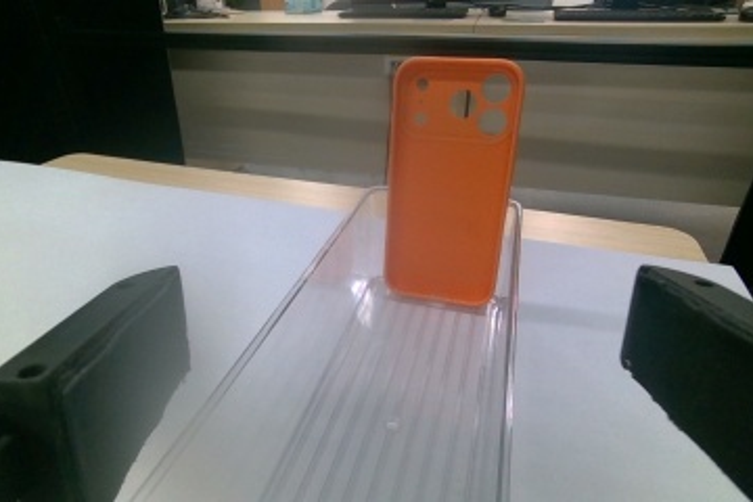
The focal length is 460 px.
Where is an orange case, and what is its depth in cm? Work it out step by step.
Location: (454, 176)
Edge pixels: (445, 305), (459, 58)
Span in pixels = sqrt((459 - 445)**2 + (305 - 58)**2) = 247 px
Actual span ~ 15.5 cm
Depth = focal length * actual span / span in pixels = 460 * 15.5 / 247 = 28.9 cm
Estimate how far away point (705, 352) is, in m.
0.07
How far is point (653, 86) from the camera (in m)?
1.26
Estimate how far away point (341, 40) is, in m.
1.04
